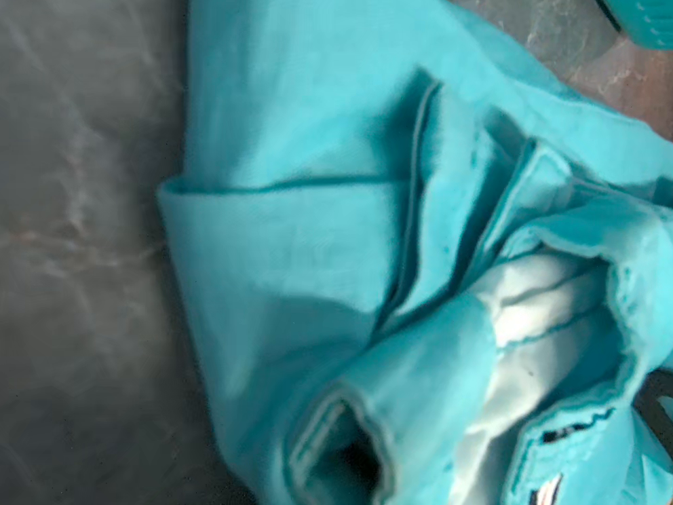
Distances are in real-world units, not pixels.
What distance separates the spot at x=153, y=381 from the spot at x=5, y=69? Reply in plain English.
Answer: Estimated: 0.041 metres.
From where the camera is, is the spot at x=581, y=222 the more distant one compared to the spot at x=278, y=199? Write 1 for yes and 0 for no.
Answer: 1
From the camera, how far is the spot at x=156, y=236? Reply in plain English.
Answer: 0.066 metres from the camera.
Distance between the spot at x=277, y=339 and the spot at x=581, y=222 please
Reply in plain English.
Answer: Approximately 0.074 metres.
